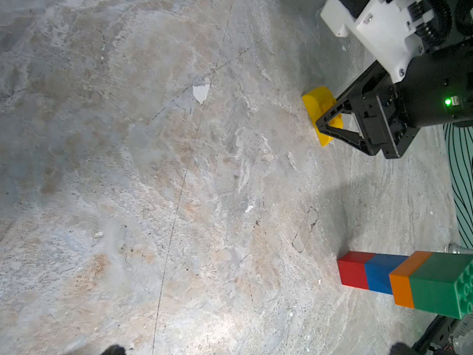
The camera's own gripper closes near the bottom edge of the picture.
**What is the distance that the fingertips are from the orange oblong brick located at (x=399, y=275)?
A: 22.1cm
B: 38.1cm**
A

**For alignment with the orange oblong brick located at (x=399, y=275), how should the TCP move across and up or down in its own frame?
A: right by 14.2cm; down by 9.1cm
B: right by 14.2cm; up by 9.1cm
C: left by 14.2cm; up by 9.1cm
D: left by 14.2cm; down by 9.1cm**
A

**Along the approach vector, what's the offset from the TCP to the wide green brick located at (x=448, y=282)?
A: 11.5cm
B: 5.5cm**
A

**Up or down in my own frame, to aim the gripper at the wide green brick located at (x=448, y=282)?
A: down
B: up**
A

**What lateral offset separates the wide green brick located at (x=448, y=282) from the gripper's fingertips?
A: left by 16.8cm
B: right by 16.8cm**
B

